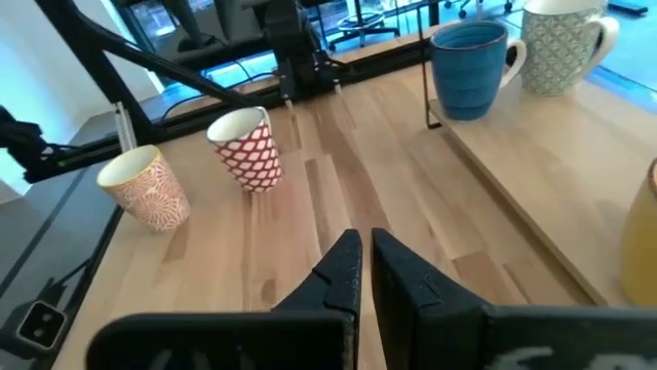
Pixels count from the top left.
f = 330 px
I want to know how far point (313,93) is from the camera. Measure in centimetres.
Approximately 70.1 centimetres.
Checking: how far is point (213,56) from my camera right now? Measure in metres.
Approximately 0.950 metres.
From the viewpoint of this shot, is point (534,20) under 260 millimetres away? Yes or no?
no
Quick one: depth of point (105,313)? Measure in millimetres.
Its depth is about 401 millimetres.
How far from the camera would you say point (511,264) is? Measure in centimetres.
Point (511,264) sits about 32.6 centimetres away.
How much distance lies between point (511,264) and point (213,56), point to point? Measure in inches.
Close to 36.6 inches.
